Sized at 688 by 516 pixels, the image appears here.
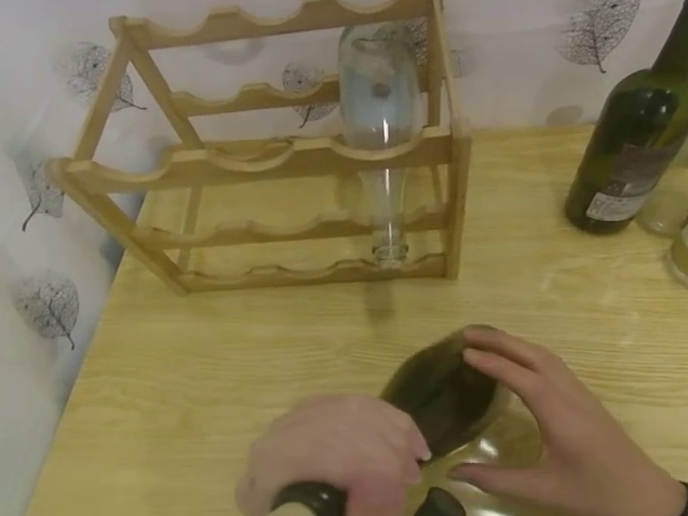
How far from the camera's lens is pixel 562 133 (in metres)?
0.67

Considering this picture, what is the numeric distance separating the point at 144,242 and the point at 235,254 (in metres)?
0.17

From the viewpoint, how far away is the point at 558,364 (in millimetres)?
361

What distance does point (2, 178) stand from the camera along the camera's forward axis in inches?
19.38

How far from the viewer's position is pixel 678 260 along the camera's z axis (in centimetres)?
51.4

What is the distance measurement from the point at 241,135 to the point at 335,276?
48.4cm

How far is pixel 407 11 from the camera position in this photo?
49.2 centimetres

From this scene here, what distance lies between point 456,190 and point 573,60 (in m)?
0.29

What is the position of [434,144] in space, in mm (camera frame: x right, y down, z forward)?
(66, -92, 375)

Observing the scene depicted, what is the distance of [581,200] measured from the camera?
1.816ft

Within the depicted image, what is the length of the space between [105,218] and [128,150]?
266 mm

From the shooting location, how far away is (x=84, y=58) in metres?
0.59

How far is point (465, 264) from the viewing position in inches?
22.85

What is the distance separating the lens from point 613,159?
0.48m

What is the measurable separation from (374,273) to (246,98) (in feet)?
0.90

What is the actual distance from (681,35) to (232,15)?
0.39 meters

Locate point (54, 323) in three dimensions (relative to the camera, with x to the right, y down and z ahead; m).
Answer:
(-0.320, 0.080, 0.566)

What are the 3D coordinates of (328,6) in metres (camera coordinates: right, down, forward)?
(-0.015, -0.272, 0.493)
